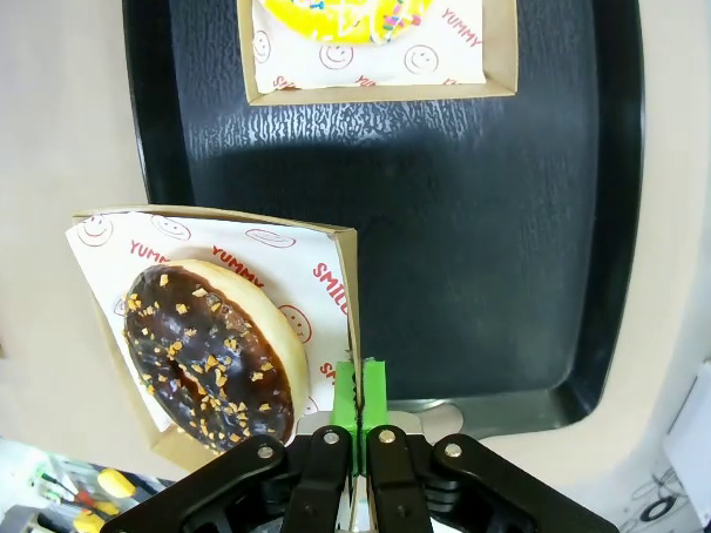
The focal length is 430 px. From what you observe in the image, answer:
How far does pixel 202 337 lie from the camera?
0.140m

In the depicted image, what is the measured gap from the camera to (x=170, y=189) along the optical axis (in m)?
0.238

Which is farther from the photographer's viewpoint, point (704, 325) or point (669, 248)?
point (704, 325)

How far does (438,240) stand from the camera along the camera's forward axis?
250 millimetres

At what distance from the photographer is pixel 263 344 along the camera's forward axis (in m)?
0.135

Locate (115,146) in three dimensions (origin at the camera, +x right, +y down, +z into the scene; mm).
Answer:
(-160, -81, 246)

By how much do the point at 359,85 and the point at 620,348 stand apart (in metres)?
0.261

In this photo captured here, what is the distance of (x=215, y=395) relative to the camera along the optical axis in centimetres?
14.8

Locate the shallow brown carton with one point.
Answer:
(352,287)

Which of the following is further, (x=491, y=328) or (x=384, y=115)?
(x=491, y=328)

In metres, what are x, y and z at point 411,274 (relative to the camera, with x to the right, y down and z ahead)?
(0.034, 0.005, 0.260)

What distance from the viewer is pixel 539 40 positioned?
0.199 metres

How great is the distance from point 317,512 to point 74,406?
0.406m

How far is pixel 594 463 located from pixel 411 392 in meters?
0.209

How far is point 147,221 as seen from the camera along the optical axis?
0.144 m

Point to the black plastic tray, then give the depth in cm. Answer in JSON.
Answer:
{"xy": [480, 216], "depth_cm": 24.2}

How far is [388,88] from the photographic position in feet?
0.654

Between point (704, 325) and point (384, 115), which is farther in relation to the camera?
point (704, 325)

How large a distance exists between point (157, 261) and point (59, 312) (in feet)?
0.793

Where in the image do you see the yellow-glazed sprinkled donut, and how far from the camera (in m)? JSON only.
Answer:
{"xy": [339, 11], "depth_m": 0.171}
